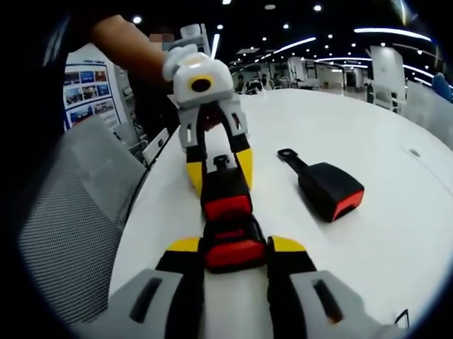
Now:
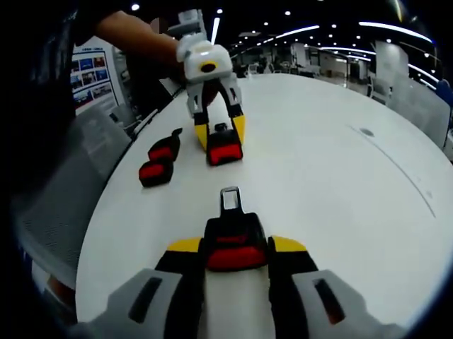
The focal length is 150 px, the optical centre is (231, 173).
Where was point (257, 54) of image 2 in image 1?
[256, 71]
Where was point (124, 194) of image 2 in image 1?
hidden
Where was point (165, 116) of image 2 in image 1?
hidden
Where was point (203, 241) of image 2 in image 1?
on the gripper
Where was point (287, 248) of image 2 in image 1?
on the gripper
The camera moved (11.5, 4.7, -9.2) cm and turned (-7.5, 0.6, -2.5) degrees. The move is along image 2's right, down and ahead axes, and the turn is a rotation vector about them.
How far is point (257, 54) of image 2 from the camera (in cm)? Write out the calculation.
Same point in image 1: (256, 71)
Lens distortion: too large to triangulate
Estimated depth ≈ 460.7 cm
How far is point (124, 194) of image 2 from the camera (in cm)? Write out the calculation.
Same point in image 1: hidden, so can't triangulate
Estimated depth ≈ 20.6 cm
